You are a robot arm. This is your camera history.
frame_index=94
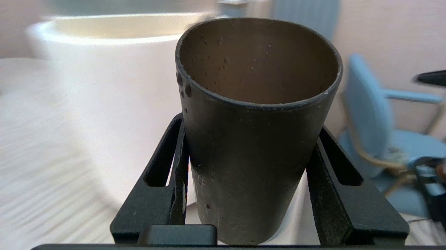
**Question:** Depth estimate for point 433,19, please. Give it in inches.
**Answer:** Roughly 35.6 in.

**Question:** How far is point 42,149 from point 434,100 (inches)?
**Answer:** Roughly 57.2 in.

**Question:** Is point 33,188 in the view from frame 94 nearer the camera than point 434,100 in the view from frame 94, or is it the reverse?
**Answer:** Point 33,188 in the view from frame 94.

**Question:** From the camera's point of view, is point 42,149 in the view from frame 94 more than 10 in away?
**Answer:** Yes.

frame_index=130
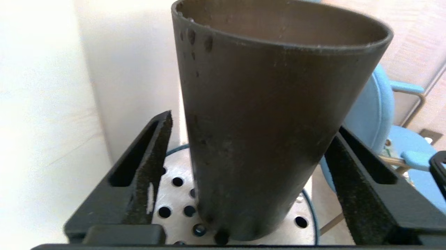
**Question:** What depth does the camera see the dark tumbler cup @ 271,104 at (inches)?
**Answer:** Roughly 2.5 in.

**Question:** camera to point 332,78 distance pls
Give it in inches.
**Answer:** Roughly 2.5 in.

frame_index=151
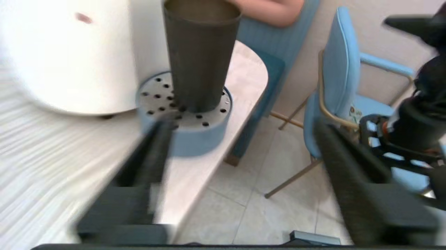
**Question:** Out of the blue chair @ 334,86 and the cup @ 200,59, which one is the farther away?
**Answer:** The blue chair.

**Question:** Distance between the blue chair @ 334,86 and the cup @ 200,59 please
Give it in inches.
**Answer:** Roughly 24.2 in.

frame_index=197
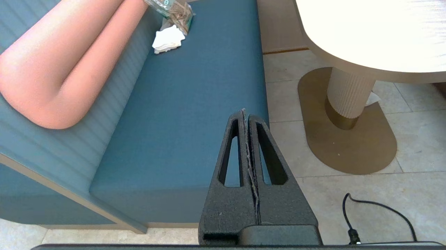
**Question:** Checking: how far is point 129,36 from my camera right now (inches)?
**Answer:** Roughly 34.5 in.

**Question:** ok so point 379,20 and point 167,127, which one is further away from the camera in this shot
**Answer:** Point 167,127.

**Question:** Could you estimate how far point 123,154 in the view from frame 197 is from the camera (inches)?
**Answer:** Roughly 28.3 in.

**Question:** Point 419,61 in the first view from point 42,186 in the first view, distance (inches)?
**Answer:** Roughly 54.5 in.

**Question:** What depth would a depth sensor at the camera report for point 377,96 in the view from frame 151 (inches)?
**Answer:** Roughly 45.7 in.

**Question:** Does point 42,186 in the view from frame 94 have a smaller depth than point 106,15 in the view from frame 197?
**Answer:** Yes.

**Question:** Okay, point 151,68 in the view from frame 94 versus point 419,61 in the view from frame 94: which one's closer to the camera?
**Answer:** Point 151,68 in the view from frame 94.

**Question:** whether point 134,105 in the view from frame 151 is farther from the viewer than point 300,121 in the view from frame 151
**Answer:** No.

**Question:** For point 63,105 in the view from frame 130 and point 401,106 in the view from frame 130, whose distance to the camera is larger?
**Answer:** Point 401,106 in the view from frame 130.

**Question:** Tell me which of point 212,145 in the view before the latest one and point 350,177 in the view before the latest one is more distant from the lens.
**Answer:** Point 212,145 in the view before the latest one.

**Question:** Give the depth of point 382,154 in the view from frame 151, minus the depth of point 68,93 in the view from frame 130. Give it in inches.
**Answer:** 11.6 in.

